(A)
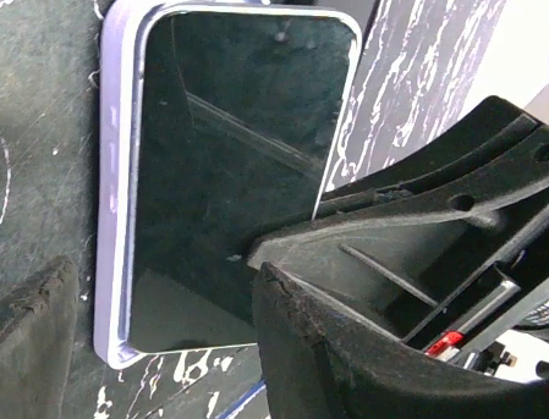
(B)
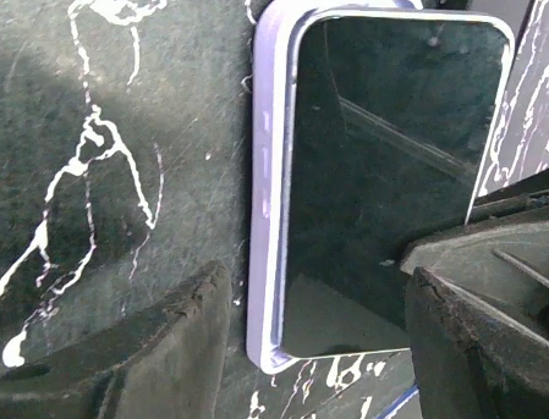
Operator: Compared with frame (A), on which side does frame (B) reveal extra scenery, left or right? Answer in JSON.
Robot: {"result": "left"}
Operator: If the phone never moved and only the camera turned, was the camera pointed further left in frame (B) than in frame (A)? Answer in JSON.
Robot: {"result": "yes"}
